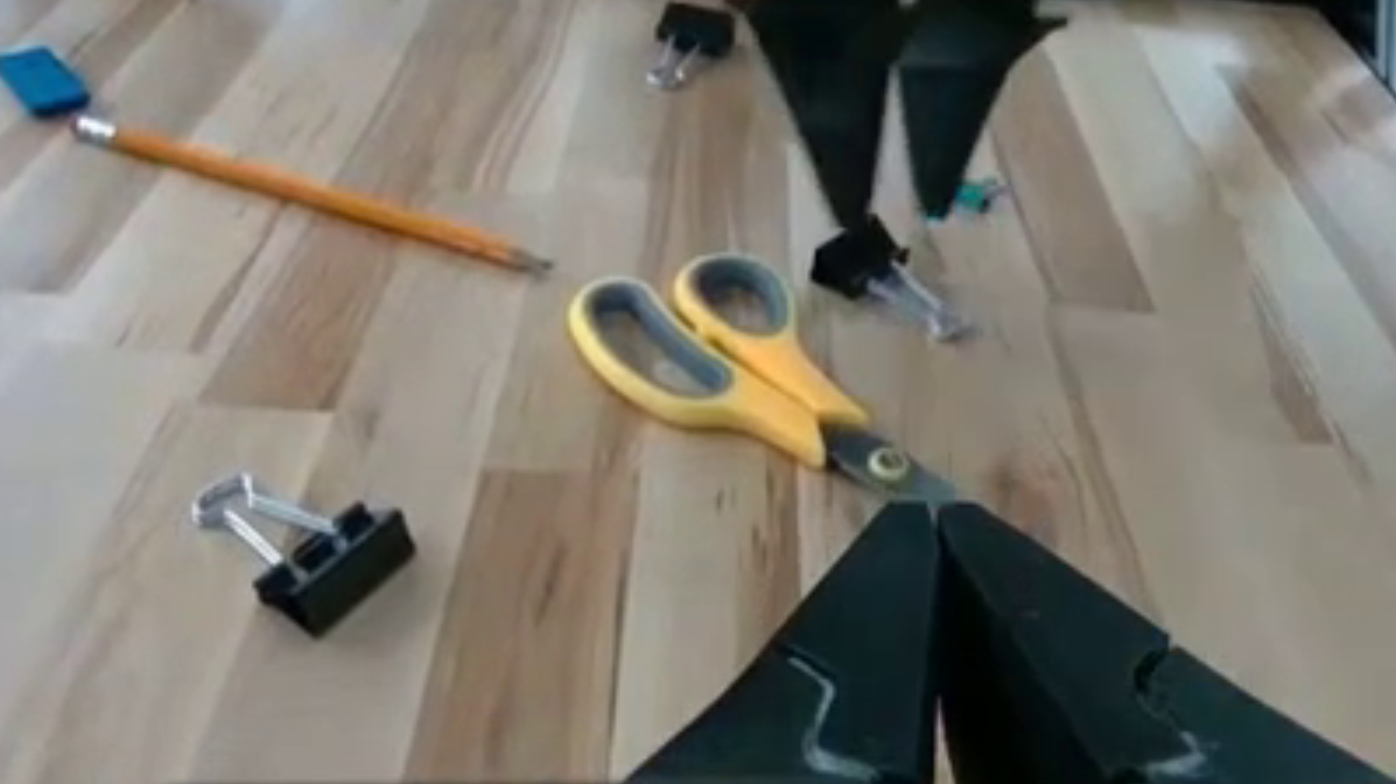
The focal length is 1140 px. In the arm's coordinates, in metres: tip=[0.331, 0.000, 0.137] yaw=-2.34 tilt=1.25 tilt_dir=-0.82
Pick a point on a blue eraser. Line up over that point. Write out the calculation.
Blue eraser: pixel (47, 85)
Spot straight below the gripper: below the picture
Gap right in the picture ≈ -0.292 m
Gap up in the picture ≈ 0.314 m
Picture right, in the arm's axes = (cos(yaw), sin(yaw)) = (cos(-2.34), sin(-2.34)) = (-0.696, -0.718)
Picture up, in the arm's axes = (-sin(yaw), cos(yaw)) = (0.718, -0.696)
Move = gap right × picture right + gap up × picture up = -0.292 × (-0.696, -0.718) + 0.314 × (0.718, -0.696) = (0.429, -0.009) m
Target = tip + move = (0.331, 0.000) + (0.429, -0.009) = (0.760, -0.009) m
Length of the move = √(0.429² + (-0.009)²) = 0.429 m
Lined up already (within 0.02 m)? 0.429 ≥ 0.02, so no
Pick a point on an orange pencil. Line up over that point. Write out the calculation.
Orange pencil: pixel (148, 145)
Spot straight below the gripper: below the picture
Gap right in the picture ≈ -0.243 m
Gap up in the picture ≈ 0.285 m
Picture right, in the arm's axes = (cos(yaw), sin(yaw)) = (cos(-2.34), sin(-2.34)) = (-0.696, -0.718)
Picture up, in the arm's axes = (-sin(yaw), cos(yaw)) = (0.718, -0.696)
Move = gap right × picture right + gap up × picture up = -0.243 × (-0.696, -0.718) + 0.285 × (0.718, -0.696) = (0.374, -0.024) m
Target = tip + move = (0.331, 0.000) + (0.374, -0.024) = (0.705, -0.024) m
Length of the move = √(0.374² + (-0.024)²) = 0.375 m
Lined up already (within 0.02 m)? 0.375 ≥ 0.02, so no
